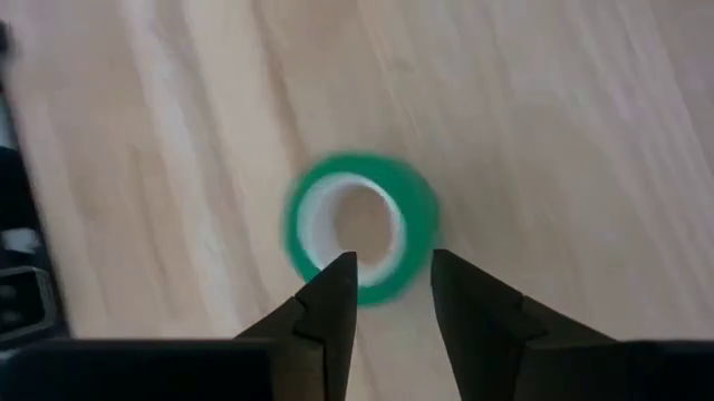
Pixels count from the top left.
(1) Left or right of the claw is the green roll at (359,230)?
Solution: left
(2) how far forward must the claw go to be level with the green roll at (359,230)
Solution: 6.0 cm
